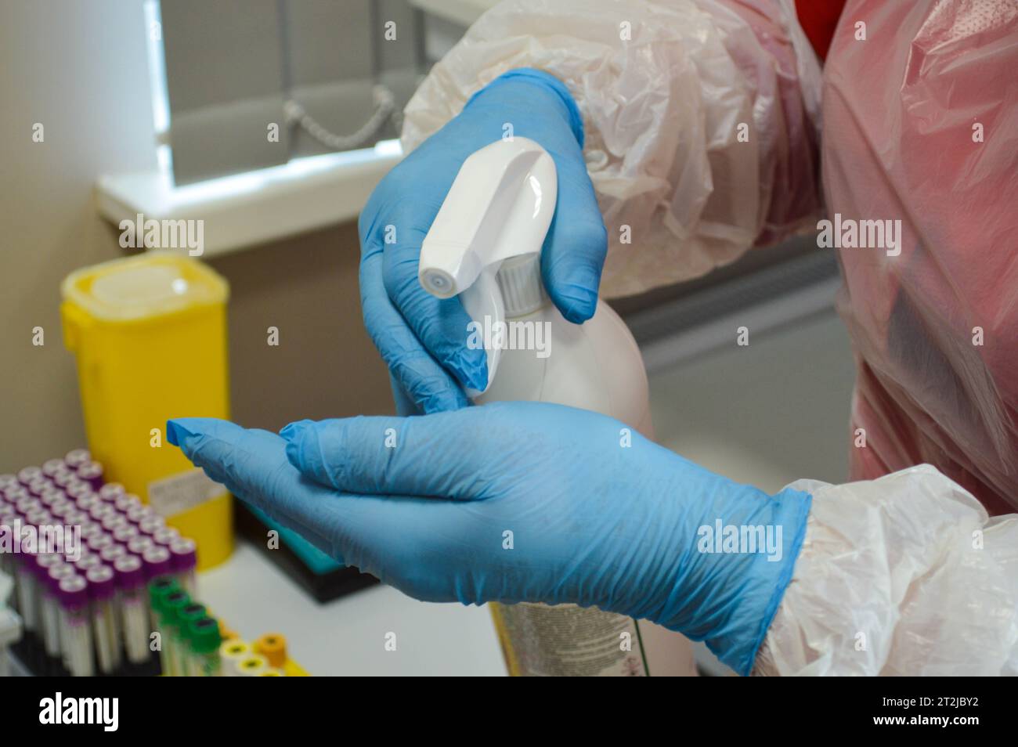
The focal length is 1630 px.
What's the camera's distance to the spot at pixel (250, 31) (cm)? Number only.
99.9
Checking: how far is the blood collection tube at (104, 618) from the blue nitrile glove at (528, 494) (cm)? Number only.
40.6
Give the depth of the spot at pixel (181, 78) relative to the camera. In cm, please. Number only.
98.1
How much is the distance from the spray bottle nozzle at (492, 233) to the spot at pixel (250, 31) (cm)? Number only.
47.5
does the white spray bottle sit further than 25 cm away from the lens
Yes.
What's the distance from my viewpoint to the blue nitrile glove at (528, 494) (cm)? Number only.
56.6
